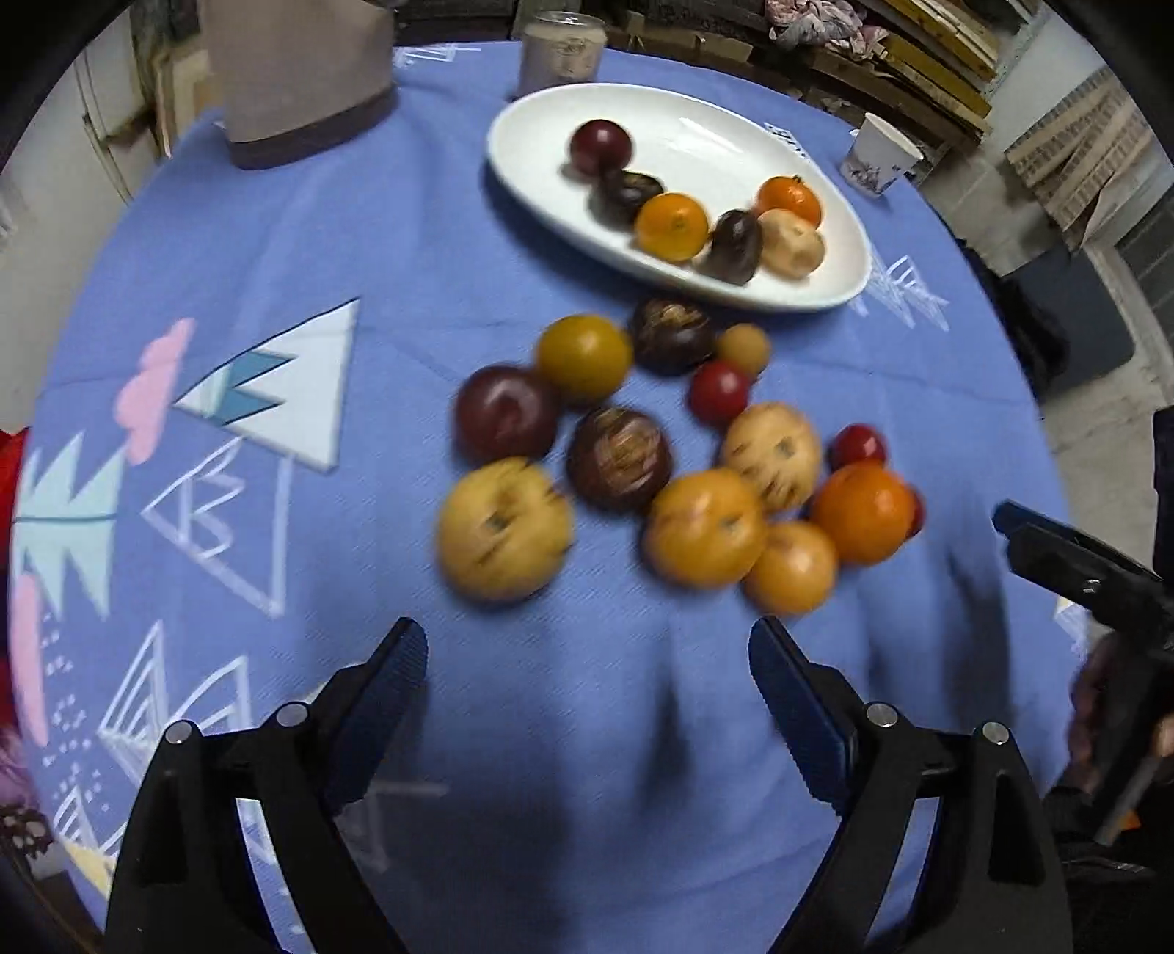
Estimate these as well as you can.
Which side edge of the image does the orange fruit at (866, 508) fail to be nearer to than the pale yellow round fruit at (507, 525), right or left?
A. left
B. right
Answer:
A
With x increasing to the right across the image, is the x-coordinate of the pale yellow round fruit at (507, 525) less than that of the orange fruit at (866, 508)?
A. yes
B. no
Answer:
A
